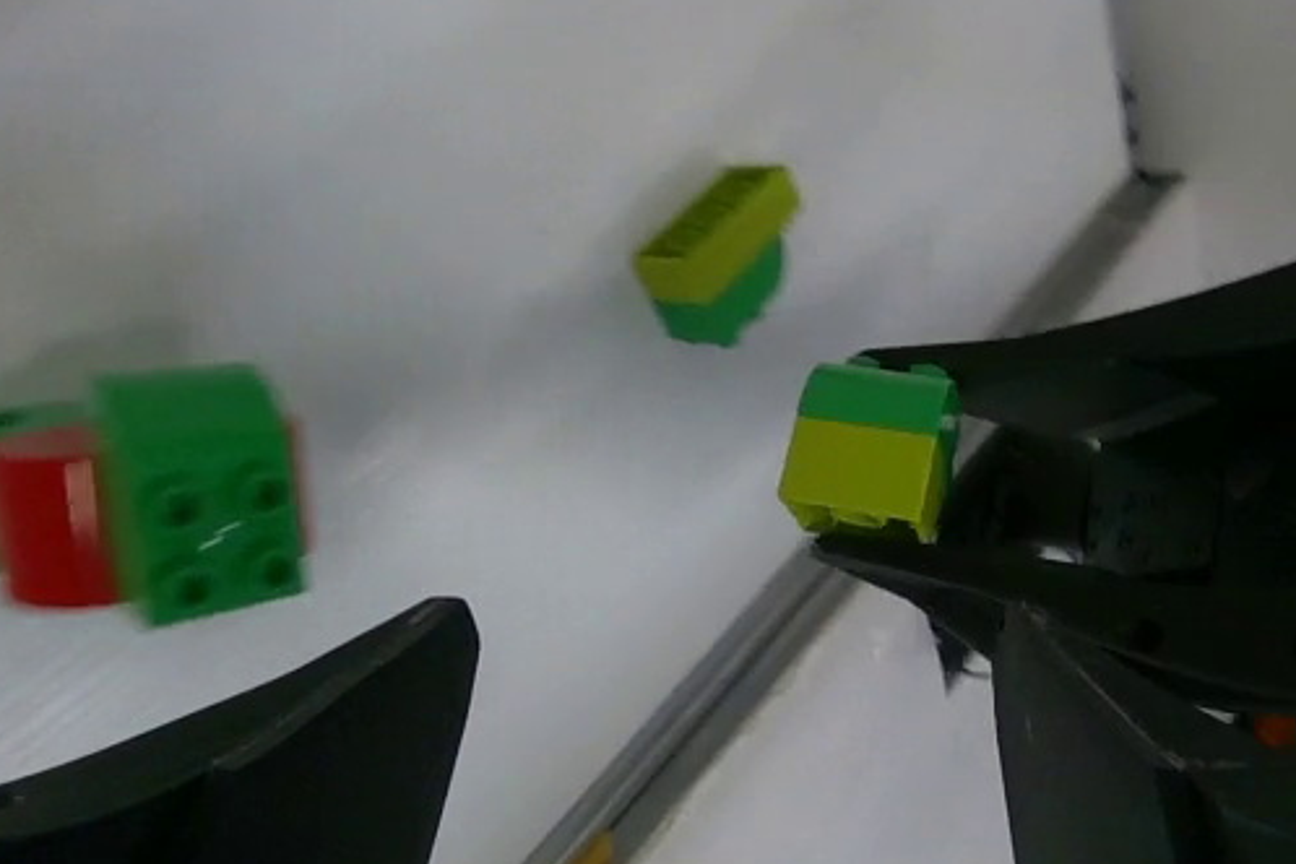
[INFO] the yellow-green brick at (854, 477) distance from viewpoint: 22.8 cm
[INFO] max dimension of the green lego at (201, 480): 5.0 cm
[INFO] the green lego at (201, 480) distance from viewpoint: 19.5 cm
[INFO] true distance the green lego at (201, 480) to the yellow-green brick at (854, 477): 13.3 cm
